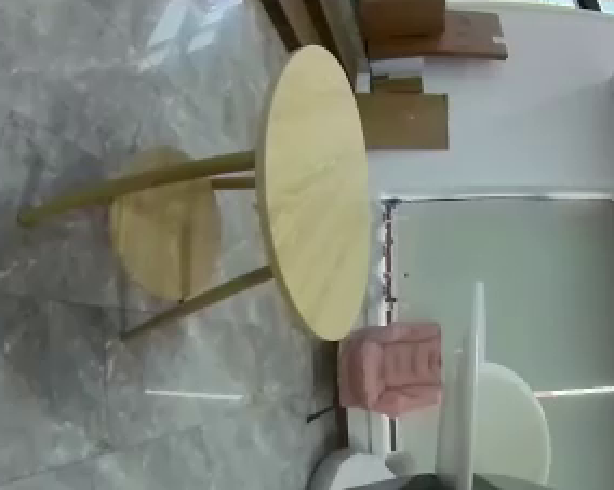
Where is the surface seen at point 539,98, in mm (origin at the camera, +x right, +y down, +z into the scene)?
(1900, -1448, 2387)

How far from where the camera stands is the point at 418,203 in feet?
8.791

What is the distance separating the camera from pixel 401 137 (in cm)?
270.6

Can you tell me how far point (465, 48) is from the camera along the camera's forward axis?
2536mm

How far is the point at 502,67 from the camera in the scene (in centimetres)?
259.4

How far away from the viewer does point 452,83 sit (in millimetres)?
2727

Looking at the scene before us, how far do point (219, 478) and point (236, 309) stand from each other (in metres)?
0.704

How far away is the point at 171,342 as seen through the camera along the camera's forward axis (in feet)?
3.760

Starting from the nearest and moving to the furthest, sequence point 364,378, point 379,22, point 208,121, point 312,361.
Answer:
point 208,121
point 364,378
point 312,361
point 379,22

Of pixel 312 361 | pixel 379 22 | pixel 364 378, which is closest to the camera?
pixel 364 378

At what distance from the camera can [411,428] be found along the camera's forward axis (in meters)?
2.212

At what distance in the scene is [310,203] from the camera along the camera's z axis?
0.574 m

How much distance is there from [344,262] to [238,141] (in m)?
1.110

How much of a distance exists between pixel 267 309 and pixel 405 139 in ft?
6.023

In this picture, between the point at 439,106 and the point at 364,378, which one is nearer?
the point at 364,378

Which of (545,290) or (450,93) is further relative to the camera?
(450,93)

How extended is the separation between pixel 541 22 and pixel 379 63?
1.772 metres

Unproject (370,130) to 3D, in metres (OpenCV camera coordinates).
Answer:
(0.490, -0.983, 2.798)

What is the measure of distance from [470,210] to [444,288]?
70.5 cm

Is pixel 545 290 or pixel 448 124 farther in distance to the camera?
pixel 448 124

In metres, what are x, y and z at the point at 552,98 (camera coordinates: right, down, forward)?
(2.016, -1.468, 2.341)

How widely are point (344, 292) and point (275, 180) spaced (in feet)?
1.106

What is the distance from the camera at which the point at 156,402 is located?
1.030 meters
